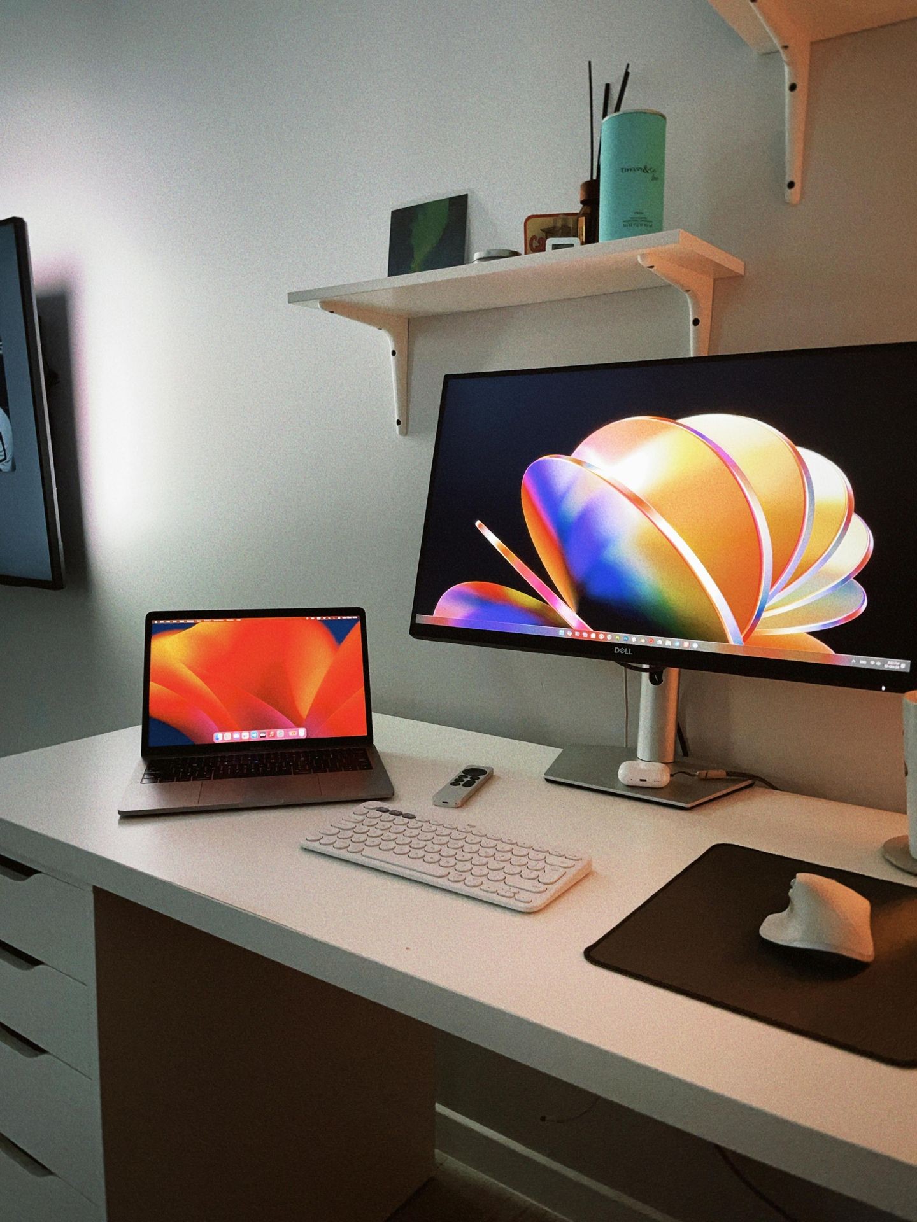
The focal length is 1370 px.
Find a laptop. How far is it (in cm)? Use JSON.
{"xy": [255, 713], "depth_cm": 167.7}
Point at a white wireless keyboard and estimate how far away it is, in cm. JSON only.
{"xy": [451, 855], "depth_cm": 134.5}
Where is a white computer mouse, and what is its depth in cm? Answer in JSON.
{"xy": [823, 919], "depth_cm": 116.5}
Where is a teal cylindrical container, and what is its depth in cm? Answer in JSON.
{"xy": [631, 174], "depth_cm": 149.4}
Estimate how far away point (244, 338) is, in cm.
210.3
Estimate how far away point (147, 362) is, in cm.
227.5
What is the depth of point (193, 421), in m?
2.202
